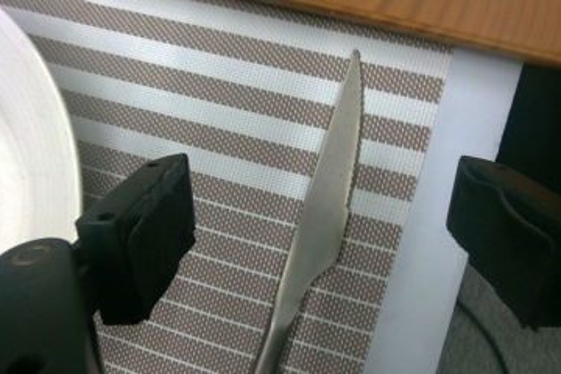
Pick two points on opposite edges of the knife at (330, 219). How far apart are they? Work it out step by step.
Actual size ≈ 2.1 cm
Endpoints: (302, 211), (347, 224)
Size in the image = √((347 − 302)² + (224 − 211)²) = 47 px
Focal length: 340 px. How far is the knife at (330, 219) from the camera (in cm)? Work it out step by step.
Depth = focal length × actual size ÷ size in the image = 340 × 2.1 ÷ 47 = 15.2 cm
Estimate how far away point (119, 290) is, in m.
0.070
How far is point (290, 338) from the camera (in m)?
0.158
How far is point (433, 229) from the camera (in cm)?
15.2
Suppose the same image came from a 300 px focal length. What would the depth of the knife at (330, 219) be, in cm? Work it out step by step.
Depth = focal length × actual size ÷ size in the image = 300 × 2.1 ÷ 47 = 13.4 cm
